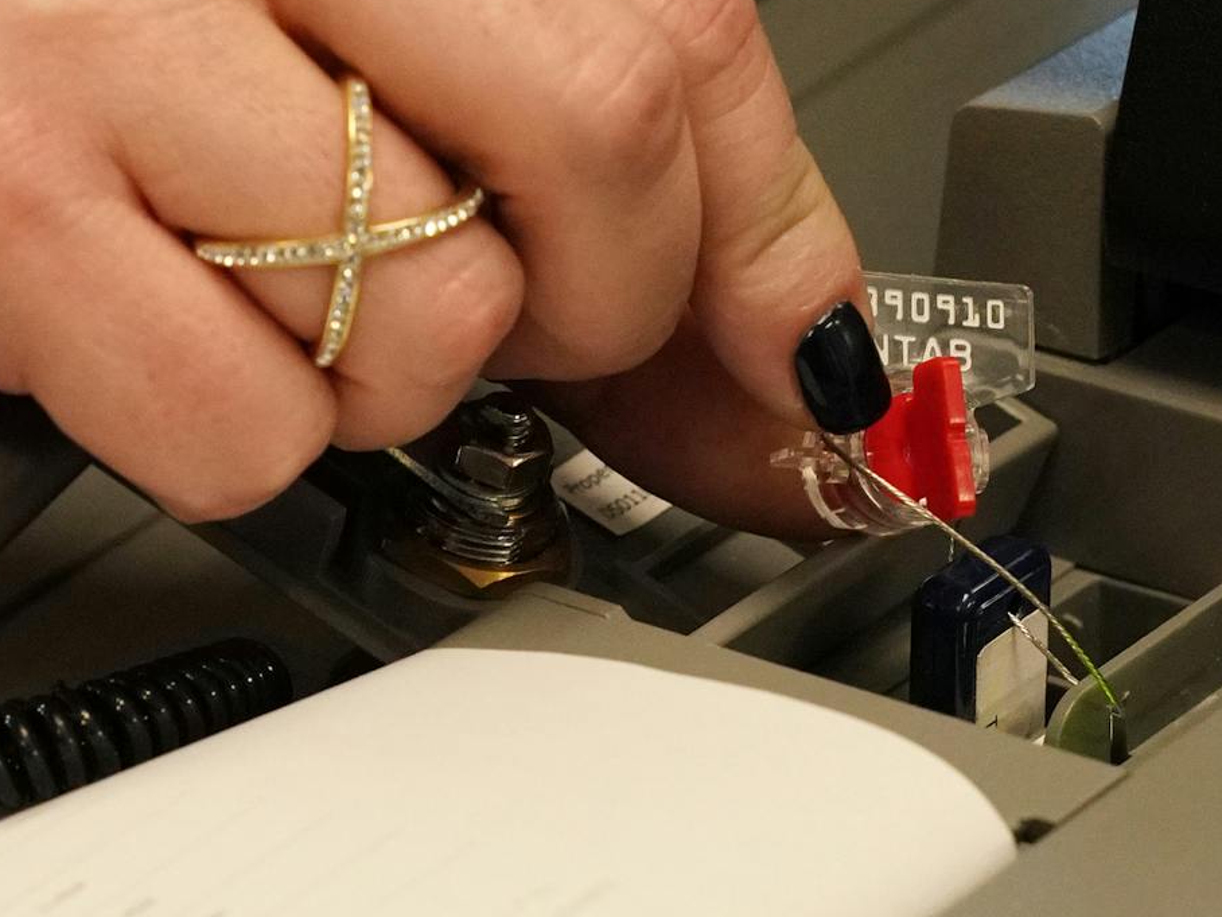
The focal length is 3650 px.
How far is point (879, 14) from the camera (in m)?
0.42
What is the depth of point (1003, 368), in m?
0.32
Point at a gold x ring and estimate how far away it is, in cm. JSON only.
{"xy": [351, 233], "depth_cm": 28.9}
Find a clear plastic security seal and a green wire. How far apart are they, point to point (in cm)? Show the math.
Clear plastic security seal: pixel (926, 393), depth ~ 30.7 cm
Green wire: pixel (995, 570), depth ~ 30.2 cm
Gap across the image ~ 1.5 cm
Depth gap = 30.7 - 30.2 = 0.5 cm
Total distance = sqrt(gap across the image**2 + depth gap**2) = sqrt(1.5**2 + 0.5**2) = 1.6 cm
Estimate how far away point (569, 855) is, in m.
0.26
